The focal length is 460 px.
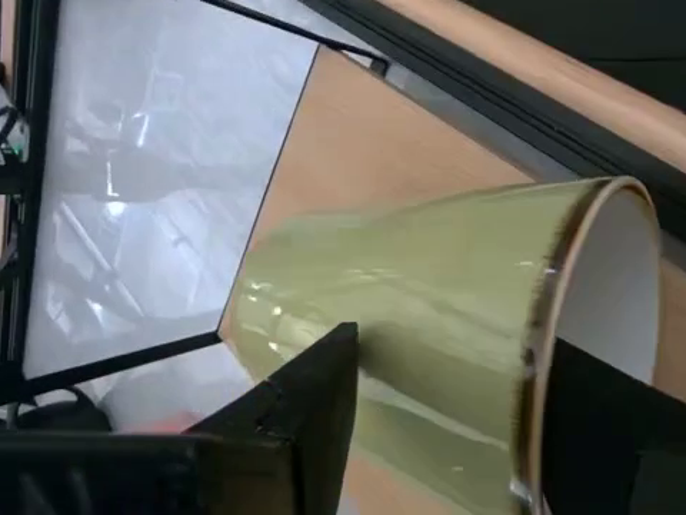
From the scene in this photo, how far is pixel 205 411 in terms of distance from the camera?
0.437 m

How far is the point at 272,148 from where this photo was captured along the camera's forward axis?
0.329 metres

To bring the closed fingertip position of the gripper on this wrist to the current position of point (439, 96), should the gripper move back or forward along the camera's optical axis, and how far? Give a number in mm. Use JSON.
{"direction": "forward", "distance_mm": 106}

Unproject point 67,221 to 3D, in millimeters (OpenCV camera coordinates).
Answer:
(-336, -45, 598)

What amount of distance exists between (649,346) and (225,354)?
332 millimetres

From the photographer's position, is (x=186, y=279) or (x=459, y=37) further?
(x=186, y=279)

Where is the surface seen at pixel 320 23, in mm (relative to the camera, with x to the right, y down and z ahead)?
(-13, -143, 284)

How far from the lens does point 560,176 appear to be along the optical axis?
6.98 inches

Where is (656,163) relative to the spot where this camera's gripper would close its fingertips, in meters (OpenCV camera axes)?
(0.097, -0.054, 0.054)

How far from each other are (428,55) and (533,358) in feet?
0.598

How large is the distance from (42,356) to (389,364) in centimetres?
80.5

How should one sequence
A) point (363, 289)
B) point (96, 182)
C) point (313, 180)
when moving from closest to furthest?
point (363, 289), point (313, 180), point (96, 182)

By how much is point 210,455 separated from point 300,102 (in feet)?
0.737

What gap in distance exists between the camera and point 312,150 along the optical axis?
239mm

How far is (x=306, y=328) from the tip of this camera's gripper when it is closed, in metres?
0.029

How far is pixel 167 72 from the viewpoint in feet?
1.340

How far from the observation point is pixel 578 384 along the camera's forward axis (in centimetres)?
7.0

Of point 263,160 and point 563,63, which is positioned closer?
point 563,63

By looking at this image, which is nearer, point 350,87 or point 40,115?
point 350,87

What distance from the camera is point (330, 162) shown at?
0.231 metres

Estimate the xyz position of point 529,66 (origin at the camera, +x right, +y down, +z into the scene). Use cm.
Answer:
(8.2, -8.4, 19.6)

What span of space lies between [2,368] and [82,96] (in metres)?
0.520

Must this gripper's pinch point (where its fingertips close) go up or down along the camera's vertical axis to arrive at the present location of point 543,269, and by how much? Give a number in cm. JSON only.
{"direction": "up", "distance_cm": 1.7}

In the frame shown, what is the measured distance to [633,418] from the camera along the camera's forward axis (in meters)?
0.058

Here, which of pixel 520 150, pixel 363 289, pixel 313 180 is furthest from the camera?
pixel 313 180

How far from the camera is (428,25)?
220mm

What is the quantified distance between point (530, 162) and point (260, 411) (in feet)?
0.529
